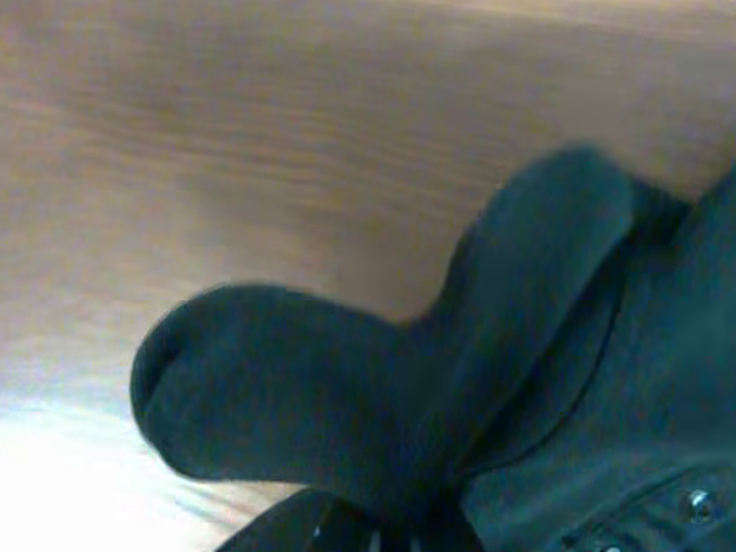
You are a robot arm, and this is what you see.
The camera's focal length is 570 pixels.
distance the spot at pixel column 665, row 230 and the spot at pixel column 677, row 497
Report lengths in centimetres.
11 cm

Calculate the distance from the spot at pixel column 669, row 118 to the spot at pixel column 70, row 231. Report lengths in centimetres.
30 cm

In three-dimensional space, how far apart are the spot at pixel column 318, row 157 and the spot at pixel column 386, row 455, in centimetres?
15 cm

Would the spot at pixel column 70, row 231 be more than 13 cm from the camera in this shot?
yes

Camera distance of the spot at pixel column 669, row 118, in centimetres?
24 cm

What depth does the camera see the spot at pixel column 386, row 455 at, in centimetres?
25 cm

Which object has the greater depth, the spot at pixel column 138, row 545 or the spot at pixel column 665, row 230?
the spot at pixel column 138, row 545

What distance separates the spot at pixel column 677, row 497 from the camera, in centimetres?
22 cm

